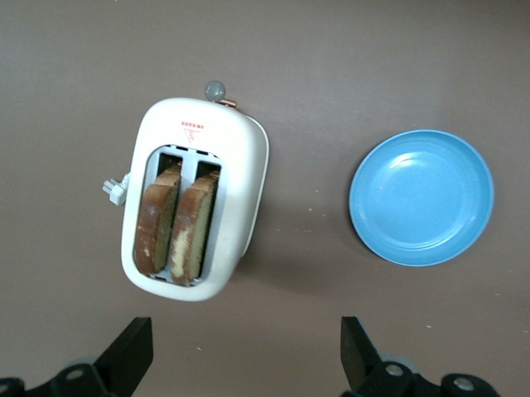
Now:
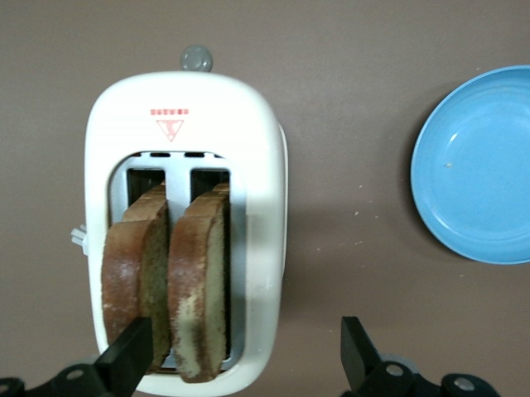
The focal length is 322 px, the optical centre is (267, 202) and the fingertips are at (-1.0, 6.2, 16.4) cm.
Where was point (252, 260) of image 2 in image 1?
[224, 222]
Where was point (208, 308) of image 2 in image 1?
[193, 242]
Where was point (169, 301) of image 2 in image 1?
[173, 231]
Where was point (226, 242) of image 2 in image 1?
[211, 208]
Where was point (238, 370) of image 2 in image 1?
[203, 287]
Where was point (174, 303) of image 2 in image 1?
[176, 232]
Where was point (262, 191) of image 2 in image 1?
[238, 182]
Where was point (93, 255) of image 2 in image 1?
[129, 200]
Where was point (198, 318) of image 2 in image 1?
[188, 243]
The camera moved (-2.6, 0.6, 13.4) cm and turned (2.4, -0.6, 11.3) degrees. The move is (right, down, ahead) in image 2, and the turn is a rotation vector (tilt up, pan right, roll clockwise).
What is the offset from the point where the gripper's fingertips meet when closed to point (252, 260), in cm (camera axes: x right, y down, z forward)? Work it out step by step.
Same point in image 1: (224, 222)
Lens distortion: small
Without the rotation = (224, 222) rotated by (-2.4, 0.6, -11.3) degrees = (233, 243)
Disparity in x = 233 − 252 = -19 px
Pixels from centre = 233 − 267 = -34 px
Depth = (focal length × move right − pixels from centre × move ahead) / disparity = (322 × (-2.6) − (-34) × 13.4) / (-19) = (-837.2 − (-455.6)) / (-19) = -381.6 / (-19) = 20.1 cm
Right of the camera = (x − centre x) × depth / focal length = (252 − 267) × 20.1 / 322 = -0.9 cm
Down from the camera = (y − centre y) × depth / focal length = (260 − 202) × 20.1 / 322 = 3.6 cm
Offset = (right, down, depth) − fingertips = (-0.9, 3.6, 20.1) − (-1.0, 6.2, 16.4) = (0.1, -2.6, 3.7) cm
If I closed now, would that point be between the fingertips? no
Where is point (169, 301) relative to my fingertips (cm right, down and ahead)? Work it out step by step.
Same point in image 1: (173, 231)
Lens distortion: small
Without the rotation = (173, 231) rotated by (-2.4, 0.6, -11.3) degrees = (185, 262)
Disparity in y = 262 − 301 = -39 px
Pixels from centre = 262 − 202 = 60 px
Depth = (focal length × move down − pixels from centre × move ahead) / disparity = (322 × 0.6 − 60 × 13.4) / (-39) = (193.2 − 804) / (-39) = -610.8 / (-39) = 15.7 cm
Right of the camera = (x − centre x) × depth / focal length = (169 − 267) × 15.7 / 322 = -4.8 cm
Down from the camera = (y − centre y) × depth / focal length = (301 − 202) × 15.7 / 322 = 4.8 cm
Offset = (right, down, depth) − fingertips = (-4.8, 4.8, 15.7) − (-1.0, 6.2, 16.4) = (-3.8, -1.4, -0.7) cm
If I closed now, would that point be between the fingertips? maybe
